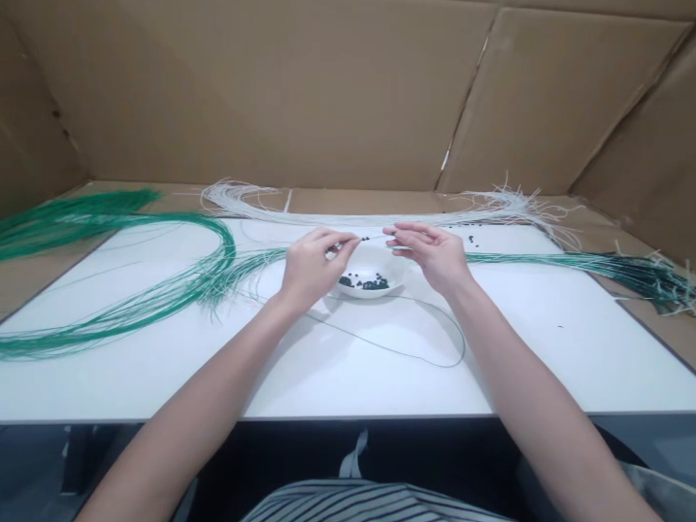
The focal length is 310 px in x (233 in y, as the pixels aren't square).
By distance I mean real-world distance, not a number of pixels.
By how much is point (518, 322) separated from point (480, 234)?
0.791ft

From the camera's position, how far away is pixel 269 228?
21.40 inches

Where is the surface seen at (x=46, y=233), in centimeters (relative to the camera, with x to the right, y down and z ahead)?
(-46.4, -5.8, 47.3)

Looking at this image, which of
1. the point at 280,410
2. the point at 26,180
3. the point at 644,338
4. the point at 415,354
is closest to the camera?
the point at 280,410

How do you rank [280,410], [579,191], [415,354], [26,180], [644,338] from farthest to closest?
[579,191] > [26,180] > [644,338] > [415,354] > [280,410]

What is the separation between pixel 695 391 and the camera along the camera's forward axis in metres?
0.34

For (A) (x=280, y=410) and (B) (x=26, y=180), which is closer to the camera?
(A) (x=280, y=410)

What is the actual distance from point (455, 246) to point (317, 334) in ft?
0.68

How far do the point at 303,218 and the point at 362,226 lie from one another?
115 mm

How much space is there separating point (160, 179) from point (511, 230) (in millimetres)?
743

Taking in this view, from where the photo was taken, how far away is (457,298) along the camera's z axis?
1.077 ft

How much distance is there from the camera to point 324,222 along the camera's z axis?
566 mm

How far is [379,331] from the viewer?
1.232 ft

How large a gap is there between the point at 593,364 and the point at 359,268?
304mm

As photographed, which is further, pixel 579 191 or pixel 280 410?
pixel 579 191

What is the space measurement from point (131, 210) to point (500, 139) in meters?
0.76

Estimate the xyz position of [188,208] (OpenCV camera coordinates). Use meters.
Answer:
(-0.306, -0.136, 0.582)

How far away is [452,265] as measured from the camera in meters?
0.33

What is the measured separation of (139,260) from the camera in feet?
1.50

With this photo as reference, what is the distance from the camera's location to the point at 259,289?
1.396ft

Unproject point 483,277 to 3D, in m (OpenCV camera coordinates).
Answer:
(0.206, 0.032, 0.471)

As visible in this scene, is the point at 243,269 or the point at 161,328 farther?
the point at 243,269

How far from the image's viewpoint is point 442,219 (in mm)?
602
